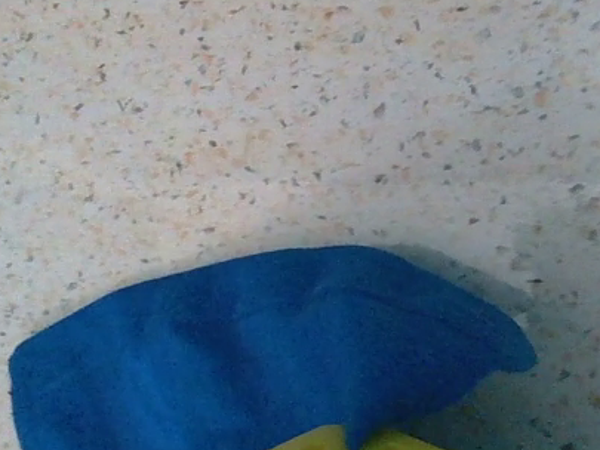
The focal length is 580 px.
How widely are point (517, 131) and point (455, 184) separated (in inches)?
0.78

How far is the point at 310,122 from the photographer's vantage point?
0.162 metres

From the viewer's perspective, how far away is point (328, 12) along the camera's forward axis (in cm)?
16.1

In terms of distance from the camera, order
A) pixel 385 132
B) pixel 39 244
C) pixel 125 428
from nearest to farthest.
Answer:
pixel 385 132
pixel 125 428
pixel 39 244

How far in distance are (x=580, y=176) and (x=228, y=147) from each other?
0.315 ft

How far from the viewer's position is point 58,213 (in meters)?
0.198

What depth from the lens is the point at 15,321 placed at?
20.4 cm

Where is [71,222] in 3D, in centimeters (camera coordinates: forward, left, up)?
(19.6, 7.4, 0.1)

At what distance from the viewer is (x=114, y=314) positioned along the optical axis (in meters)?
0.182

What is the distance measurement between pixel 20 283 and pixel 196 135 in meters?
0.084

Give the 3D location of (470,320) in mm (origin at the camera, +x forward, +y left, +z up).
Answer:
(129, -39, -22)

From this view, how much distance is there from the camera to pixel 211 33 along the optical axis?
0.177m

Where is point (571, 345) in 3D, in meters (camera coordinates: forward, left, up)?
(0.130, -0.064, -0.028)

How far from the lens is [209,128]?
0.175 m

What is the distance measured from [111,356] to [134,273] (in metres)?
0.026

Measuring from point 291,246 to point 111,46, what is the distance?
91 mm

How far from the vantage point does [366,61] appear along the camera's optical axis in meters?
0.155

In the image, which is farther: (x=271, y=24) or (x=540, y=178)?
(x=271, y=24)

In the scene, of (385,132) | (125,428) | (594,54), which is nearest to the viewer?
(594,54)

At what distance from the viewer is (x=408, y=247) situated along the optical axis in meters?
0.148

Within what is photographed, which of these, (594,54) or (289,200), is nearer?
(594,54)

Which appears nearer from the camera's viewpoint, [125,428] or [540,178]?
[540,178]

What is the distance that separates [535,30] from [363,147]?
5.1 cm
